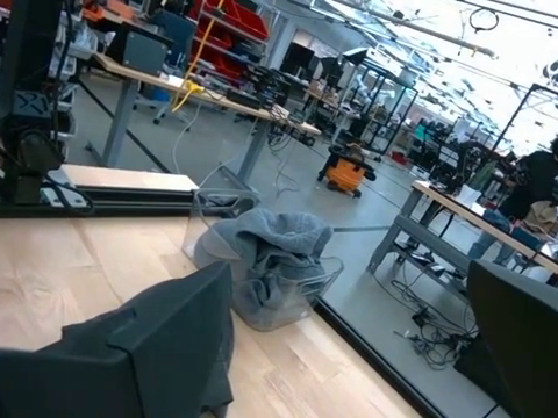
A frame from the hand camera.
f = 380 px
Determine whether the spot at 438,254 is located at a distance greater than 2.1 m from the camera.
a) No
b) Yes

b) Yes

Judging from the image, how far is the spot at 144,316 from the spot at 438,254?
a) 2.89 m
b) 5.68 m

a) 2.89 m

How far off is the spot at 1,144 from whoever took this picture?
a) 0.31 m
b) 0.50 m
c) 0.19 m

b) 0.50 m

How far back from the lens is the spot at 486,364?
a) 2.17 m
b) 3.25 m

a) 2.17 m

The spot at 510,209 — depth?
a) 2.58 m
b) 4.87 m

a) 2.58 m

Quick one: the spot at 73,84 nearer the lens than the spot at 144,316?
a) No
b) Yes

a) No

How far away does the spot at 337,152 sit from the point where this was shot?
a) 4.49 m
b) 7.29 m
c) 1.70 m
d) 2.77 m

a) 4.49 m

